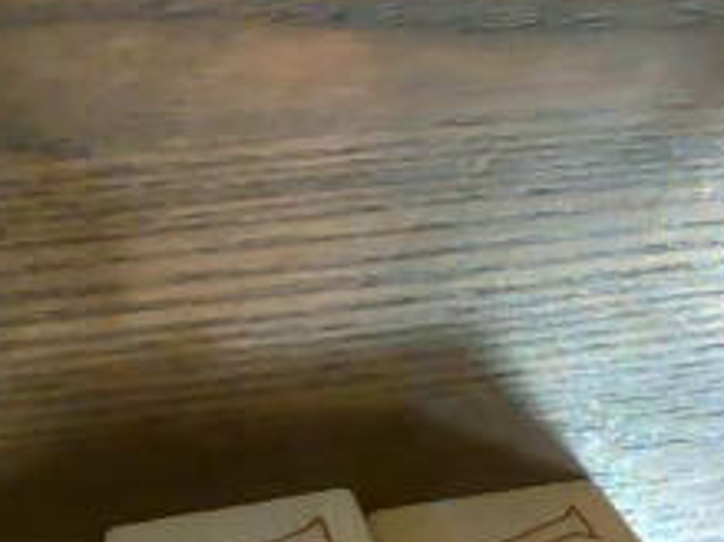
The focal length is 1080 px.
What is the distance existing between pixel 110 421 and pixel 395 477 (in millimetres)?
35

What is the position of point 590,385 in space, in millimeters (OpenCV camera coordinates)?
(27, 14, 132)

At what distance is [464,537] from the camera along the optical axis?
12.8cm

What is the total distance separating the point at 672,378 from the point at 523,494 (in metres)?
0.023

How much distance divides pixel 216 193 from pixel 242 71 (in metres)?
0.013

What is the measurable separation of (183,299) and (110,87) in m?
0.024

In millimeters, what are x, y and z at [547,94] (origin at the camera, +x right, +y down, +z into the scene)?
(19, -18, 114)

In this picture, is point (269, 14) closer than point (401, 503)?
Yes

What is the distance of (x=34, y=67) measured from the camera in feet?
0.322

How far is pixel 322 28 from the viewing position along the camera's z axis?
0.342ft

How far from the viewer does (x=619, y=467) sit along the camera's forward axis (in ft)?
0.458

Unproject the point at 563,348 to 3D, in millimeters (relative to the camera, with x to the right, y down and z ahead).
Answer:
(23, 9, 129)

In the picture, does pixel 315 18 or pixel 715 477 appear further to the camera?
pixel 715 477

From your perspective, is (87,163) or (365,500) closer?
(87,163)

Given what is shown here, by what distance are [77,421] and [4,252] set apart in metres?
0.022

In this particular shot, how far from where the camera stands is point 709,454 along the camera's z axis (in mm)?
143

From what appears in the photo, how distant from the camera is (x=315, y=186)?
111 mm

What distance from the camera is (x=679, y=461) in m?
0.142

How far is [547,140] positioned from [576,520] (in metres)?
0.047

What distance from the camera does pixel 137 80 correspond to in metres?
0.101

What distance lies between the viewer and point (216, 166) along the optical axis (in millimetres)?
107
